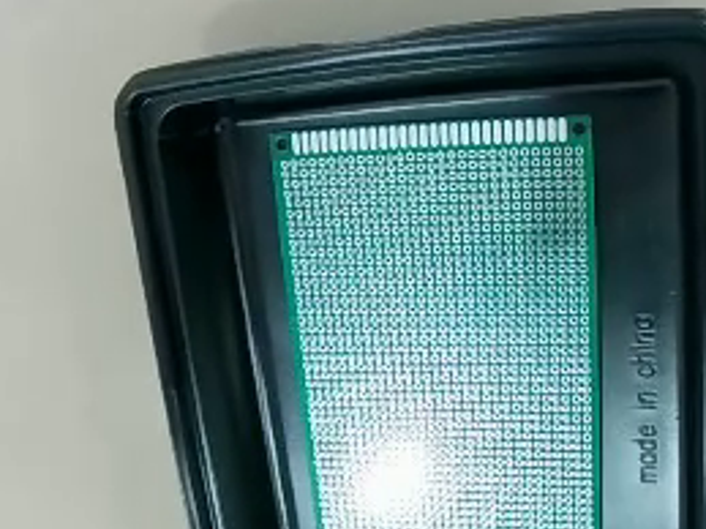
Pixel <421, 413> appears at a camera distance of 25.1 cm.
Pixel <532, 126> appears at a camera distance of 22.4 cm.
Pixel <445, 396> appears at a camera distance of 24.7 cm.
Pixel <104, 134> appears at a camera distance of 26.5 cm.
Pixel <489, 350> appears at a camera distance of 24.0 cm.
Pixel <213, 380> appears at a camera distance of 24.5 cm.
